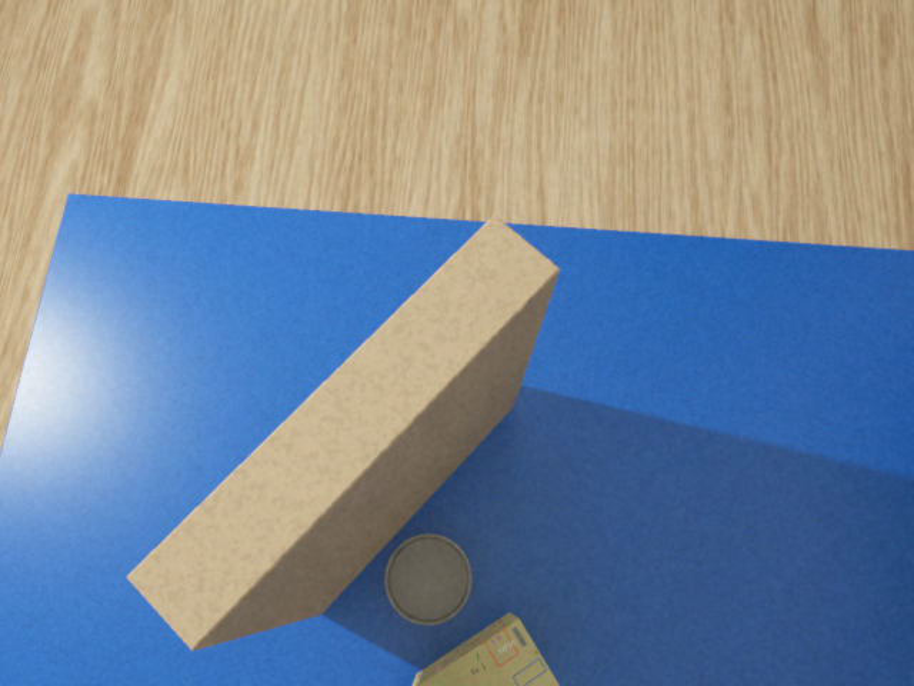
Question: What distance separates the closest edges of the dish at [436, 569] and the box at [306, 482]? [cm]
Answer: 0.8

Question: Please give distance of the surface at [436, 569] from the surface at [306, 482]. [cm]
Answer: 26.0

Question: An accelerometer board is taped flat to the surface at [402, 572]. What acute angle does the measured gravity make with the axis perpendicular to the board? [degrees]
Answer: 0

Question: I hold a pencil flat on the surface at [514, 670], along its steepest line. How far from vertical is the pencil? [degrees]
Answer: 90

